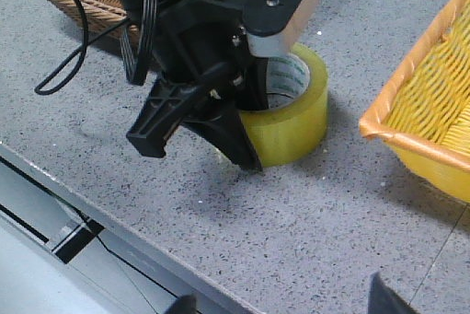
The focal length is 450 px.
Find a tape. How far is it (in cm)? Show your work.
Position in the image: (288, 131)
Edges: (245, 126), (326, 87)
Apparent span = sqrt((326 - 245)^2 + (126 - 87)^2) = 90 px
Real span: about 7.4 cm
Depth = focal length * real span / apparent span = 450 * 7.4 / 90 = 37.0 cm
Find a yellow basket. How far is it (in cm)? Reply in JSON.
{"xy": [439, 112], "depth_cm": 35.7}
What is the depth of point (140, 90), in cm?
46.0
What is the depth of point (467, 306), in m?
0.30
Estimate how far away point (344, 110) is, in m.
0.42
